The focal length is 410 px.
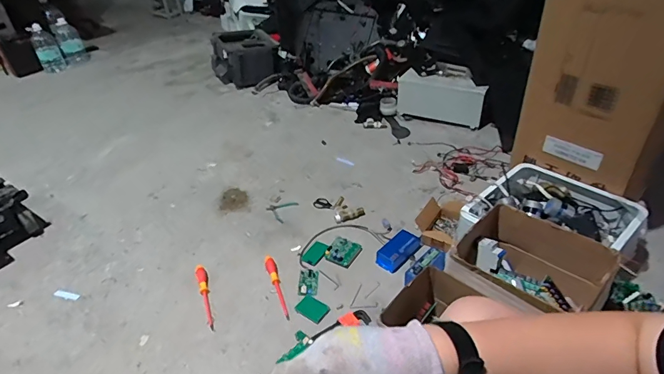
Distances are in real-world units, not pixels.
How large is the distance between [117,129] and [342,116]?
1205 millimetres

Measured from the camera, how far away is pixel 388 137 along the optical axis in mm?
1937

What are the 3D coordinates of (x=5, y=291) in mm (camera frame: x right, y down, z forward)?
(-1091, 348, 1385)

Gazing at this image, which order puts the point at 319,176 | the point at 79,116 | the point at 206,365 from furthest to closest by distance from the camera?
the point at 79,116 > the point at 319,176 > the point at 206,365

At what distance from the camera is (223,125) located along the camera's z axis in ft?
7.191

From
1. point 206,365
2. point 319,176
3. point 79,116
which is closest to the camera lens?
point 206,365

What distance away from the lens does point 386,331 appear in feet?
1.284

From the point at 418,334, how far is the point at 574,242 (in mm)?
768

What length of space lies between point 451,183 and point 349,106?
75.0 cm

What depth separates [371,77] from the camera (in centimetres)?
215.6

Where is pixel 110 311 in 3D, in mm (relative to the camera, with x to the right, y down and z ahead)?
(-692, 388, 1293)

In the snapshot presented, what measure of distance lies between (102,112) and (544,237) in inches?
94.23

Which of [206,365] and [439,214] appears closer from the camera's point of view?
[206,365]

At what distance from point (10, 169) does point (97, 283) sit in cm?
108.5

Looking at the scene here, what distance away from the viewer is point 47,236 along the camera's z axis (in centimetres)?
159.9

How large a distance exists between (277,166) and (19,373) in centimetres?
113.2

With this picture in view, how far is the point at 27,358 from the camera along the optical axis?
3.852 feet

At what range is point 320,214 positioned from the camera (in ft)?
5.212

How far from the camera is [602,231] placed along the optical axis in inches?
44.68

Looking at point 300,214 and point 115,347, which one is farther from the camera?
point 300,214

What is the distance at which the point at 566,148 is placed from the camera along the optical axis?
4.279 feet

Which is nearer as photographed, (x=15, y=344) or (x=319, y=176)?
(x=15, y=344)

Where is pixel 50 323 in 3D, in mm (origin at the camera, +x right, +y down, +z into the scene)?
(-858, 417, 1264)
